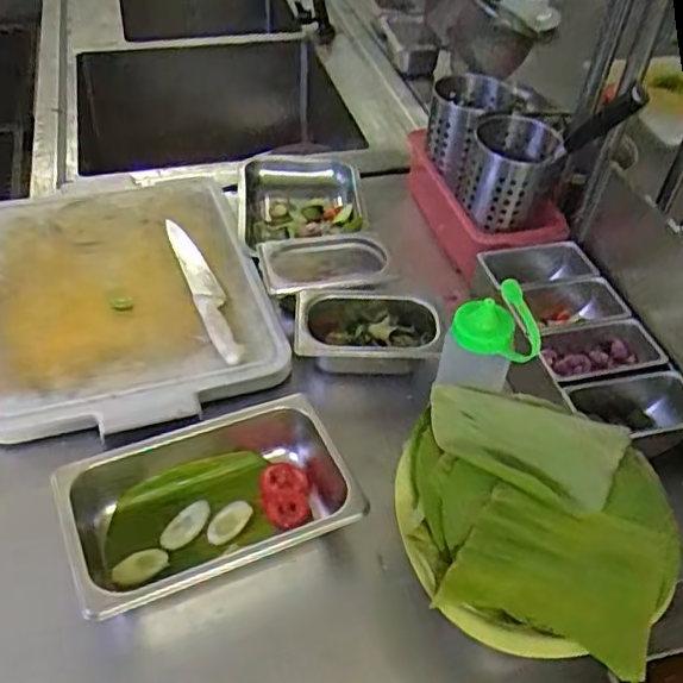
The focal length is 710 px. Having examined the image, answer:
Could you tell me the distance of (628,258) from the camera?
2.809 ft

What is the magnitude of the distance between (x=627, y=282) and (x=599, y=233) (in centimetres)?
7.7

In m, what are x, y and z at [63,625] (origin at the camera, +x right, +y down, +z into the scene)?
(-0.249, 0.255, 0.641)

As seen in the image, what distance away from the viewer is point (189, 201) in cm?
104.2

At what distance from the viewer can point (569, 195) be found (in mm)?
899

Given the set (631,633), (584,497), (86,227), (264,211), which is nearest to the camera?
(631,633)

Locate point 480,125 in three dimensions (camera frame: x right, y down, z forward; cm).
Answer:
(18.2, -28.3, 93.6)

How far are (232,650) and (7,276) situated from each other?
543mm

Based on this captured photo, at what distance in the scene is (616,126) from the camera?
0.837 m

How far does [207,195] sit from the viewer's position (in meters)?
1.065

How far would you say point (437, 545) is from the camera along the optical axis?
0.601m

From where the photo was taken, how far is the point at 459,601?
56.4 centimetres

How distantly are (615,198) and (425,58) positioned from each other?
0.587 m

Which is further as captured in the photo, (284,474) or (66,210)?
(66,210)

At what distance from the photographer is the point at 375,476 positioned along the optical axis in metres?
0.778

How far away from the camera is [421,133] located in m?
1.075

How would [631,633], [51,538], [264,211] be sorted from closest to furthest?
[631,633] < [51,538] < [264,211]

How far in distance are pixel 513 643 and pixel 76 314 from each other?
608mm

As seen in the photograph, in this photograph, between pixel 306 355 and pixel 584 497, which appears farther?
pixel 306 355

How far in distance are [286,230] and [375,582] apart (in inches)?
20.08

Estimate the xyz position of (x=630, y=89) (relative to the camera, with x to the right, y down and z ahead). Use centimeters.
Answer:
(32.3, -28.2, 80.1)

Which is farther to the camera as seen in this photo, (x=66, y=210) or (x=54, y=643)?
(x=66, y=210)

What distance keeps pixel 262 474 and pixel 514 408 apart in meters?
0.267
